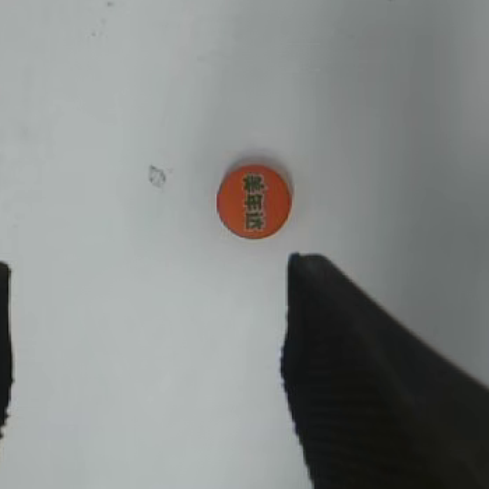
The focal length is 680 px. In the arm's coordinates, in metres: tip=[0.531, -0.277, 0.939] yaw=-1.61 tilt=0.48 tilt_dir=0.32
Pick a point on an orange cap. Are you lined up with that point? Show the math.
Orange cap: pixel (256, 194)
Spot straight below the gripper: (210, 238)
Error right in the picture ≈ 0.018 m
Error up in the picture ≈ 0.018 m
Picture right, in the arm's axes = (cos(yaw), sin(yaw)) = (cos(-1.61), sin(-1.61)) = (-0.039, -0.999)
Picture up, in the arm's axes = (-sin(yaw), cos(yaw)) = (0.999, -0.039)
Move = error right · picture right + error up · picture up = 0.018 · (-0.039, -0.999) + 0.018 · (0.999, -0.039) = (0.017, -0.019) m
Goal = tip + move = (0.531, -0.277) + (0.017, -0.019) = (0.548, -0.296) m
Distance to move = √(0.017² + (-0.019)²) = 0.025 m
Lined up (within 0.02 m)? 0.025 ≥ 0.02, so no
